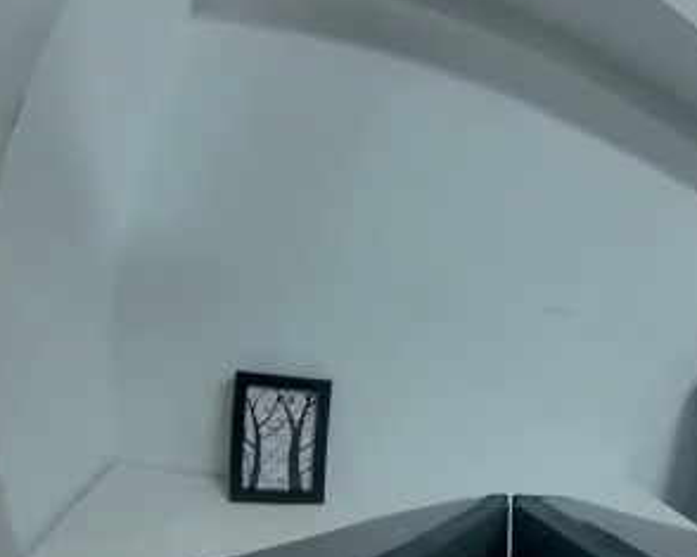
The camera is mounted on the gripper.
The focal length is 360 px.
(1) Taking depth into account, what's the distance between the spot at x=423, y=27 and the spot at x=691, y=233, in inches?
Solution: ~22.5 inches
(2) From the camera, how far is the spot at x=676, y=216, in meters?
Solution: It's about 0.444 meters away.
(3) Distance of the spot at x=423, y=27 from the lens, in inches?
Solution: Approximately 17.7 inches.
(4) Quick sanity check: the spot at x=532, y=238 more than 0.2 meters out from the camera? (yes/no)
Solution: Yes.
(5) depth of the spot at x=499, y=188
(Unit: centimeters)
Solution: That's 44.7 centimeters.
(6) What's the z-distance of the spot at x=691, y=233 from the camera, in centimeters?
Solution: Its depth is about 44.3 centimeters.
